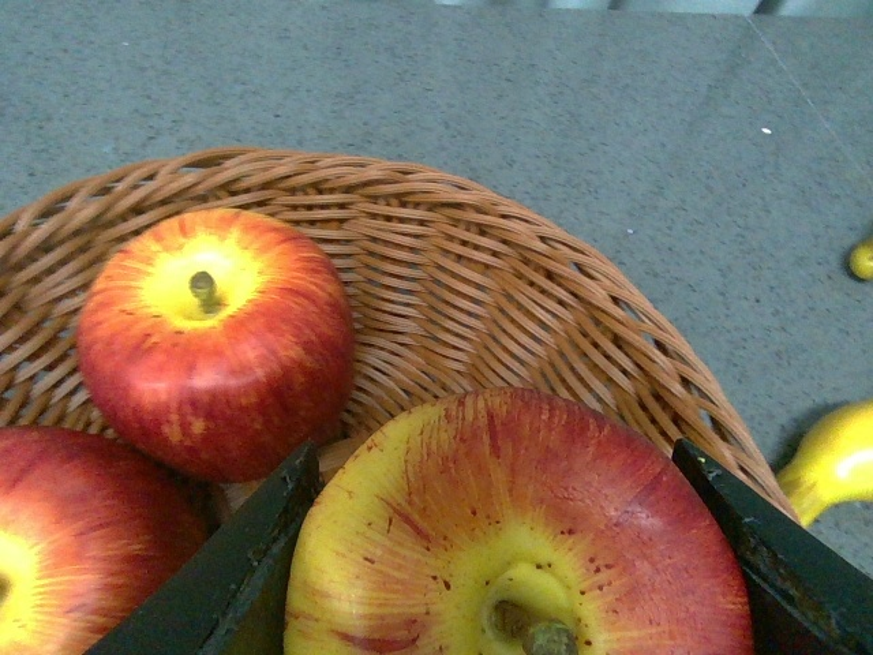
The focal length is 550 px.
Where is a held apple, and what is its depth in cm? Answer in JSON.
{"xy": [519, 534], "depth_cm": 7.2}
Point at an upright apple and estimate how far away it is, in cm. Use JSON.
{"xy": [216, 343], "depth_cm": 12.4}
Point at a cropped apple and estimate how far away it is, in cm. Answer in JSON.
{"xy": [68, 547], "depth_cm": 10.2}
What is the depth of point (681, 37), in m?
0.381
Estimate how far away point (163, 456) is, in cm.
12.6
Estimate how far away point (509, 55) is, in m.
0.345
